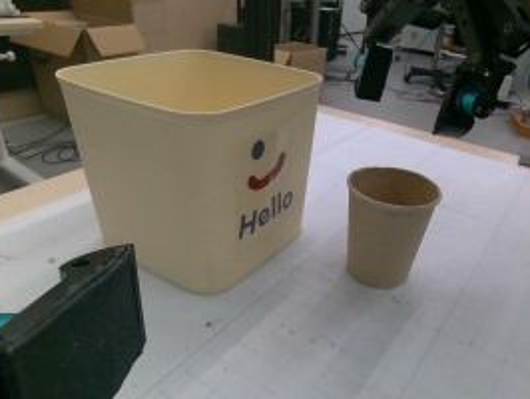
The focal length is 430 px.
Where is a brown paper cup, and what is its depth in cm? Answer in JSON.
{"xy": [391, 228], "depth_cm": 32.4}
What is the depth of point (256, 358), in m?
0.29
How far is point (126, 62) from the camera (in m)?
0.35
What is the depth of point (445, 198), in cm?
53.5
